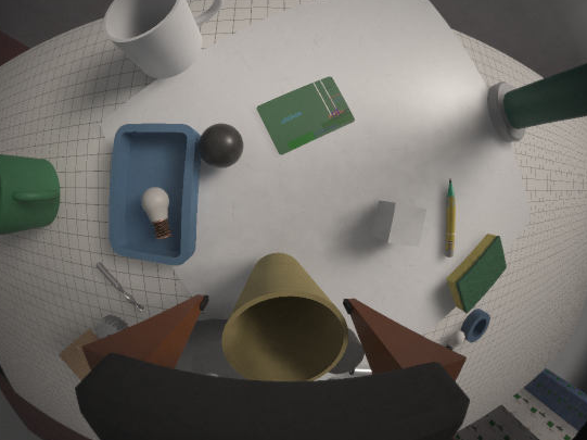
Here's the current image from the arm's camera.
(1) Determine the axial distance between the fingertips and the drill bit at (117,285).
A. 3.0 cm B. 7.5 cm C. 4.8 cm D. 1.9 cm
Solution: B
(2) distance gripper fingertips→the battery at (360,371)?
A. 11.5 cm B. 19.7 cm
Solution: B
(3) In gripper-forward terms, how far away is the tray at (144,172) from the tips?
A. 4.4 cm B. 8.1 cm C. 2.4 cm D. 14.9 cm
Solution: B
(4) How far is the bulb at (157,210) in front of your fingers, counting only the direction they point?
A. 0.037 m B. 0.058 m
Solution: B
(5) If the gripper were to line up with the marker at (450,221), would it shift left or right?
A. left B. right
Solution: B
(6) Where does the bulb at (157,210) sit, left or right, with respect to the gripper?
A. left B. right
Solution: A
